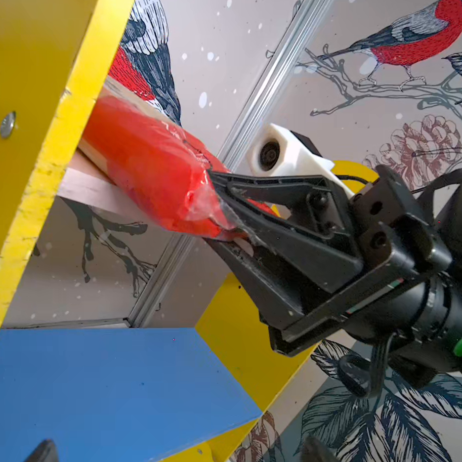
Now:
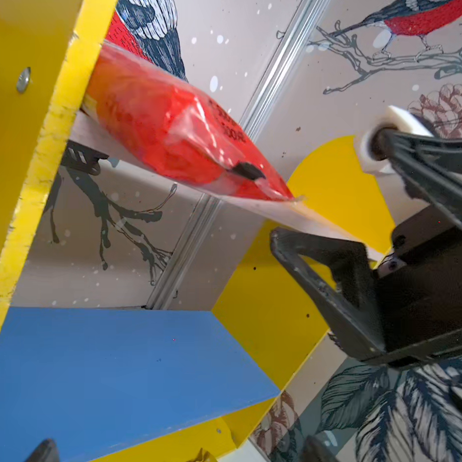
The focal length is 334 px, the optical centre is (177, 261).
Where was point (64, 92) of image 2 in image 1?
[53, 149]
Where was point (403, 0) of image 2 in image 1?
[389, 30]
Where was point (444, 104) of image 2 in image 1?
[426, 134]
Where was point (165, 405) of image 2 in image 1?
[147, 434]
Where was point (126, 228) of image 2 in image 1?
[110, 240]
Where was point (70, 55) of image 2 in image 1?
[61, 111]
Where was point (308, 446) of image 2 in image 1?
on the gripper
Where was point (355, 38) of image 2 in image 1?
[342, 63]
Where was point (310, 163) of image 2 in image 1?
hidden
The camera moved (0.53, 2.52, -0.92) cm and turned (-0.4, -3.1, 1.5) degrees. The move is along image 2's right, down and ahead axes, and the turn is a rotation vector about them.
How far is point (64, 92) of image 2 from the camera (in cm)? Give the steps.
In image 1: (53, 149)
Lens distortion: small, but non-square pixels can throw off triangulation
Estimated depth ≈ 13.5 cm
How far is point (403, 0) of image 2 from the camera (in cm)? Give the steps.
In image 1: (389, 30)
Lens distortion: small, but non-square pixels can throw off triangulation
Estimated depth ≈ 57.7 cm
